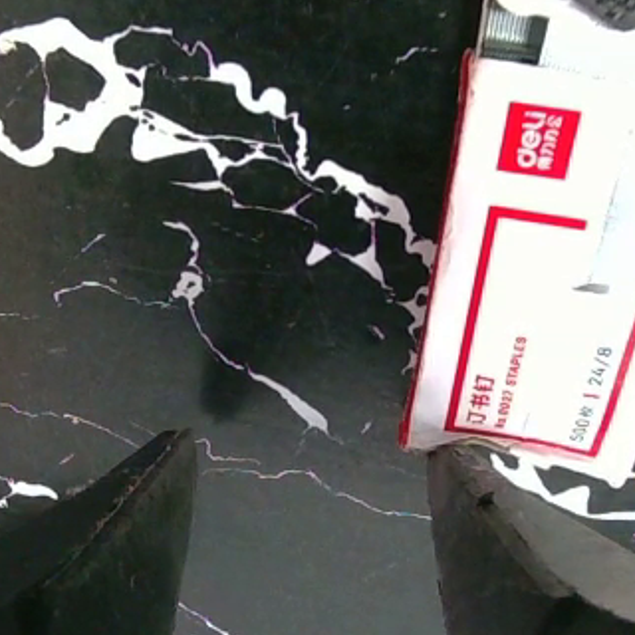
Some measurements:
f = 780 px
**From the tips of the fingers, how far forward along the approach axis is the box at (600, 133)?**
1.1cm

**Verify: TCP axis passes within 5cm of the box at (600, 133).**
No

